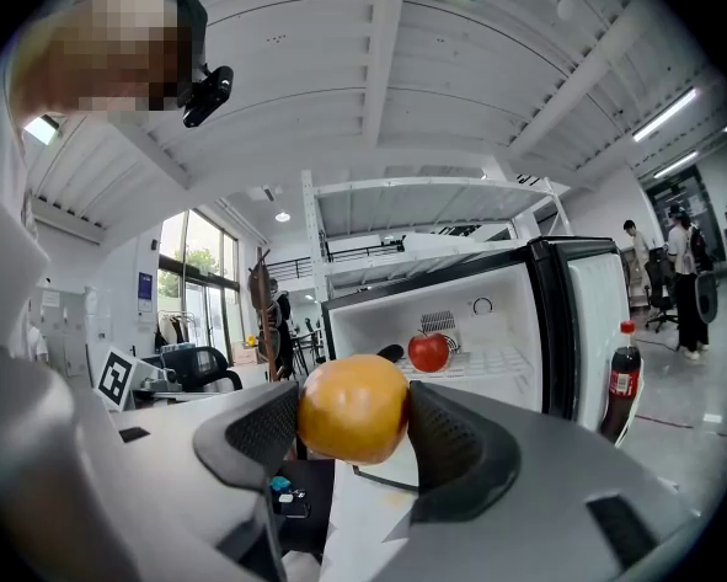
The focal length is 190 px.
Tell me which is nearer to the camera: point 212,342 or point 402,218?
point 402,218

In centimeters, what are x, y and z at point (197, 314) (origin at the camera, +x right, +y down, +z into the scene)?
(-395.5, 56.9, 349.9)

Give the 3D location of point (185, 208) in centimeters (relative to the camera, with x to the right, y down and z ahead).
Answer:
(-186.4, -87.6, 138.0)

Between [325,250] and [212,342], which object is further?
[212,342]

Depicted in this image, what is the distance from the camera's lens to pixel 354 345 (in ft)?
1.47

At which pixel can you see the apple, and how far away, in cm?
[427,353], 32.6 cm

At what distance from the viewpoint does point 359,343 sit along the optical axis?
46.3cm

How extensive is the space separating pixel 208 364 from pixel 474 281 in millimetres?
1058

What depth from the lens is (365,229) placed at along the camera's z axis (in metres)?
1.44

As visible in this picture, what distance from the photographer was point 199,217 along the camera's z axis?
12.382 ft

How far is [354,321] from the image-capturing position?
1.530ft

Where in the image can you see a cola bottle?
[624,377]

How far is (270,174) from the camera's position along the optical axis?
1417mm

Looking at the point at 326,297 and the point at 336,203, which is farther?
the point at 336,203

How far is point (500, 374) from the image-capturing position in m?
0.24

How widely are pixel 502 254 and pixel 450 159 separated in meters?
2.10

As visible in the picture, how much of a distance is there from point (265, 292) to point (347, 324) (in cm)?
78.6

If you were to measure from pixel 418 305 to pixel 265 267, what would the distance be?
0.94 meters

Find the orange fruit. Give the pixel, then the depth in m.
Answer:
(352, 407), 0.081 m

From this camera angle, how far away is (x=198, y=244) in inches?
146.87
